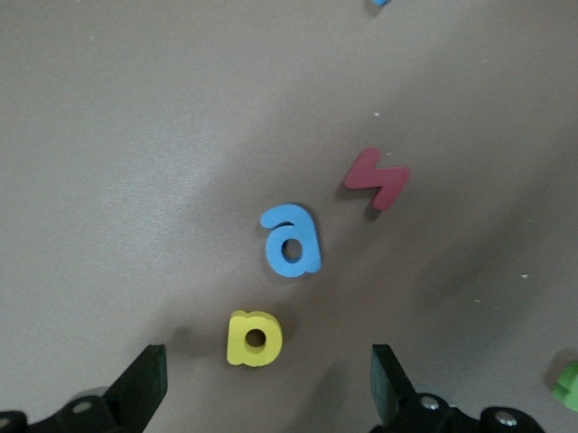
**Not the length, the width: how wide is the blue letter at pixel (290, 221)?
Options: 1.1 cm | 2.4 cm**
2.4 cm

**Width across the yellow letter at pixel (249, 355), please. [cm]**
2.5 cm.

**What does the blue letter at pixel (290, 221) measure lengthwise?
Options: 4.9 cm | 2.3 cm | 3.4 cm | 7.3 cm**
3.4 cm

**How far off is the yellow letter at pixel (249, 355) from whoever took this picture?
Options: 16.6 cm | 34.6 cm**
16.6 cm

